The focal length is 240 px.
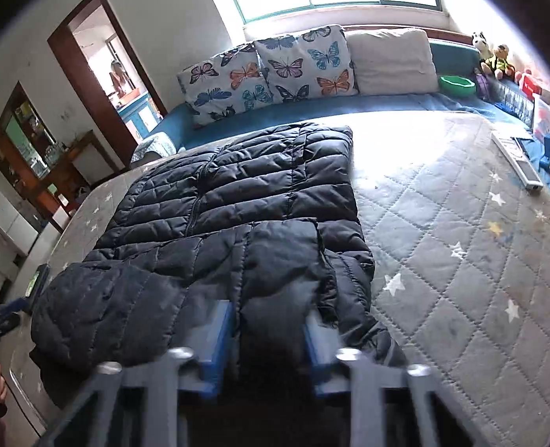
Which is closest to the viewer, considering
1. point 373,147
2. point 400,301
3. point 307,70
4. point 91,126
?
point 400,301

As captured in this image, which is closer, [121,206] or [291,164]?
[291,164]

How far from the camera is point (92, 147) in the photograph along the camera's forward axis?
183.9 centimetres

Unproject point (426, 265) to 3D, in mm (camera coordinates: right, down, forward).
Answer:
(144, 37, 195)

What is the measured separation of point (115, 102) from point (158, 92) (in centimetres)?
134.7

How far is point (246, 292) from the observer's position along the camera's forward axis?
135 mm

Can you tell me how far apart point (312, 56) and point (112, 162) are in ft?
6.93

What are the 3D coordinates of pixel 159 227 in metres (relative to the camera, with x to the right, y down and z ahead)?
(-0.155, 0.004, 0.300)

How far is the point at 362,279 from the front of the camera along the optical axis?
0.17 m

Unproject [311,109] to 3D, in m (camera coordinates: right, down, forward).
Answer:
(0.204, -0.630, 1.214)

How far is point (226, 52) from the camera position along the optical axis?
123.5 cm

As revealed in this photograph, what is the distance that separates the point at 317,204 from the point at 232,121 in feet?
4.39

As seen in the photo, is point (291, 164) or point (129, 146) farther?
point (129, 146)

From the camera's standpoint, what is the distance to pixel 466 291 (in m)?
0.16

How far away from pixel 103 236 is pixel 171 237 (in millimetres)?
156

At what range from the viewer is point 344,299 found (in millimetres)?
146

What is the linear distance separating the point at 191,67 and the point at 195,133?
47.7 centimetres

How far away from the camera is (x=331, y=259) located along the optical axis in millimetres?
178

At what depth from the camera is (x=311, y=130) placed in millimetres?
340

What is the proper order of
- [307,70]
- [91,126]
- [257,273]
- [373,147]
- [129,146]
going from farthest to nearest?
[129,146] → [91,126] → [307,70] → [373,147] → [257,273]

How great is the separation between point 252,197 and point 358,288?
168 millimetres

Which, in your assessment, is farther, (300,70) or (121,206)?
(300,70)

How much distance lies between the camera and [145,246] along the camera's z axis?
11.03 inches
